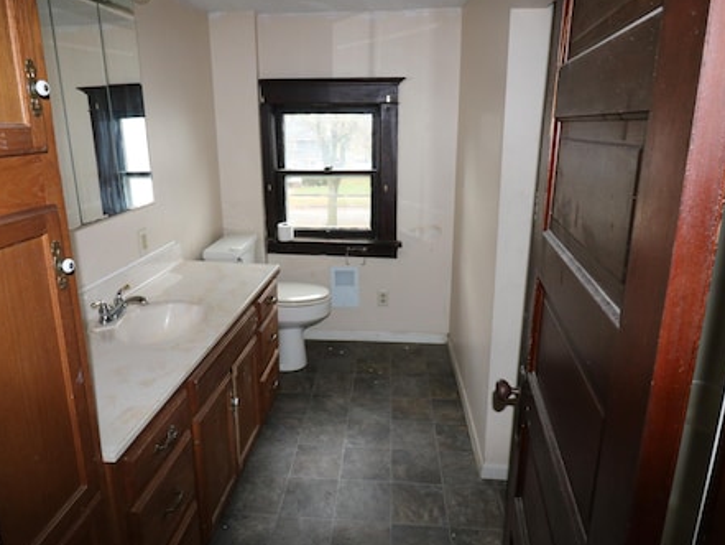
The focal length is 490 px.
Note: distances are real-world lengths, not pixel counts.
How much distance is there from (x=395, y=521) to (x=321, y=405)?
92 centimetres

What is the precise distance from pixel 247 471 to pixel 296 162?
2.04 m

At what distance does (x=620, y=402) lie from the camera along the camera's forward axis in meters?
0.60

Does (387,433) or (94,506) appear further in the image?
(387,433)

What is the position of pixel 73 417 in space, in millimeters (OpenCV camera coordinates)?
(-631, 314, 1045)

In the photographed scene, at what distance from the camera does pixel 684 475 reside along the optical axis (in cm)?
76

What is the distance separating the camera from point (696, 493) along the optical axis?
0.74 meters

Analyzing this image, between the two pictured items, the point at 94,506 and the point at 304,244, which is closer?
the point at 94,506

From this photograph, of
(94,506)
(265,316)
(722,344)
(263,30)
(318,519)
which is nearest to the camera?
(722,344)

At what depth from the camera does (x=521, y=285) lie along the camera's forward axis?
7.08 feet

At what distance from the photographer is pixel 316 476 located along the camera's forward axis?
239 centimetres

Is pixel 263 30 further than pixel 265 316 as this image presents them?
Yes

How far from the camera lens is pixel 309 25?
123 inches

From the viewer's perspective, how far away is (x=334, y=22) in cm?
312

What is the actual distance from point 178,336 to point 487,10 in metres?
2.03

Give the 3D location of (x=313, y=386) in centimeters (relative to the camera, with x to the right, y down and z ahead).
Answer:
(-32, 72, 315)

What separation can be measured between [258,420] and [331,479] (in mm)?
464

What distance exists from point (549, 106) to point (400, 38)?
243 centimetres

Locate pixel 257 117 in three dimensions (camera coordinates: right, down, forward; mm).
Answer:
(-726, -1061, 3257)

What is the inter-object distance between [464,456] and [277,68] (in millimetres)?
2648

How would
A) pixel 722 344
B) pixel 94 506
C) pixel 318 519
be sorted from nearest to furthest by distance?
1. pixel 722 344
2. pixel 94 506
3. pixel 318 519

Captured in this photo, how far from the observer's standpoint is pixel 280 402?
2970mm

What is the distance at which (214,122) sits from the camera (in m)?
3.25
